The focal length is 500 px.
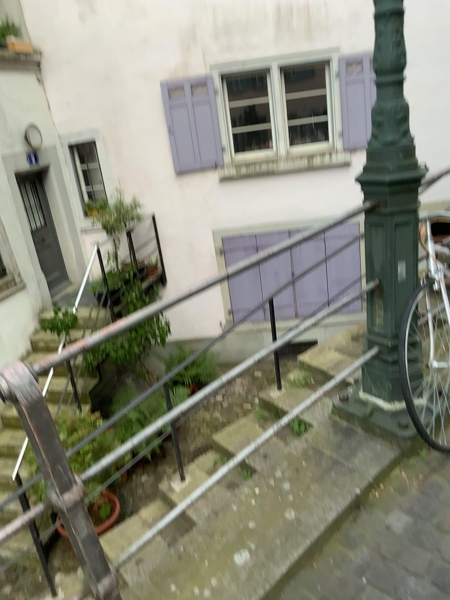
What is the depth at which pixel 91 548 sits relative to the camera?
126cm

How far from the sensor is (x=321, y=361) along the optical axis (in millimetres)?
4484

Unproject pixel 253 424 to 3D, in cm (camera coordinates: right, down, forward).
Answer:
(22, 101, 398)

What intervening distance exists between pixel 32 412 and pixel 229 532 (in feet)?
3.21

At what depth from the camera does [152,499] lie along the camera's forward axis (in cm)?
378

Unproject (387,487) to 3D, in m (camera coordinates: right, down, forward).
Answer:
(0.61, 0.71, 1.88)

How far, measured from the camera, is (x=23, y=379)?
1.06 meters

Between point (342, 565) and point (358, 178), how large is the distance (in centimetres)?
134

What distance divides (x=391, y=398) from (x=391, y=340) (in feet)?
0.90

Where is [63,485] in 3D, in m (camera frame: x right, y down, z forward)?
(-0.38, 0.43, 1.15)

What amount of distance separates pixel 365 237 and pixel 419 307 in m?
0.40

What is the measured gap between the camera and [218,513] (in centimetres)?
184

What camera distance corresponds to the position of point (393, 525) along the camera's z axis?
1.73 meters

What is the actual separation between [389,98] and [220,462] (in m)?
2.91

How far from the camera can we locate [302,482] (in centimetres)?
191

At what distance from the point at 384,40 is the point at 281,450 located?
1.59m

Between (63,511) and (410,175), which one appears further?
(410,175)

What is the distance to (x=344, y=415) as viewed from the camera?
214 centimetres

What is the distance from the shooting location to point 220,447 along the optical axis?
12.9ft
